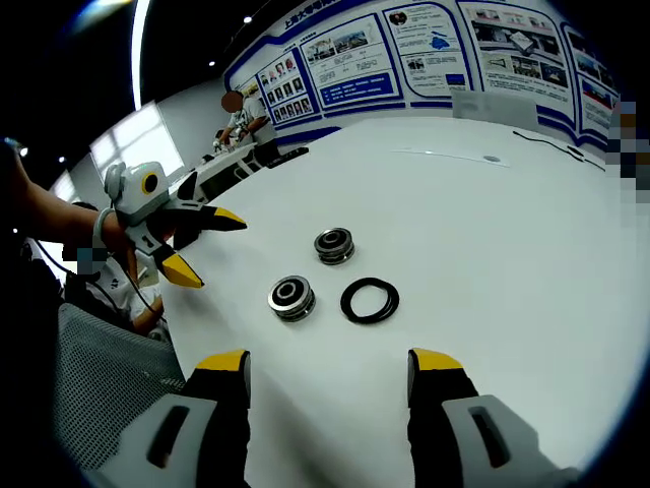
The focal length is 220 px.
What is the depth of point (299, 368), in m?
0.145
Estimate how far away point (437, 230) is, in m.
0.219
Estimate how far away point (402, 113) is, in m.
1.868
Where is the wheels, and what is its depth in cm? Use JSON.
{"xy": [290, 296], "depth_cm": 17.9}
